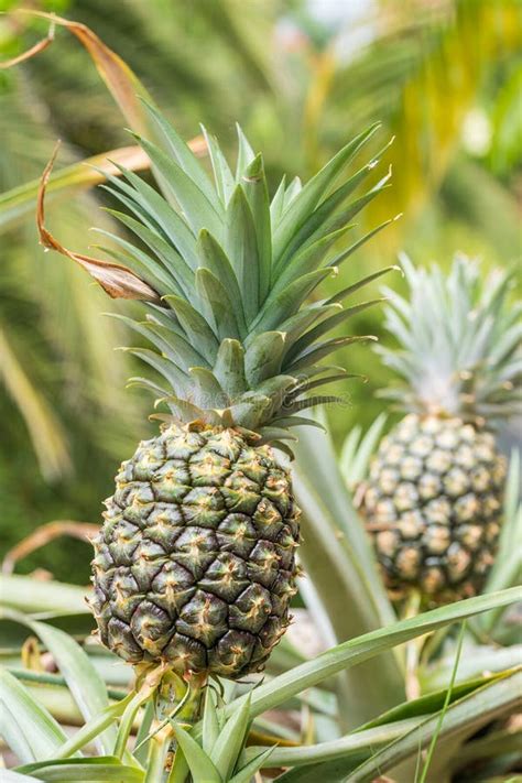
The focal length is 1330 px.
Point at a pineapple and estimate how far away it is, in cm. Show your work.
Position in the image: (216, 398)
Endpoints: (185, 675), (238, 129)
Size in the image = √((238 - 185)² + (675 - 129)²) = 549 px
Actual size ≈ 30.6 cm
Distance from the camera = focal length × actual size / size in the image = 1330 × 30.6 / 549 = 74.1 cm
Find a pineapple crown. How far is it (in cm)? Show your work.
Position in the image: (234, 280)
Endpoints: (154, 108), (283, 448)
Size in the image = √((283 - 154)² + (448 - 108)²) = 364 px
Actual size ≈ 20.8 cm
Distance from the camera = focal length × actual size / size in the image = 1330 × 20.8 / 364 = 76.0 cm
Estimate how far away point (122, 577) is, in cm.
72.5
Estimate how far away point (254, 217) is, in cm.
73.8
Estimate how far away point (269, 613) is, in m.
0.73
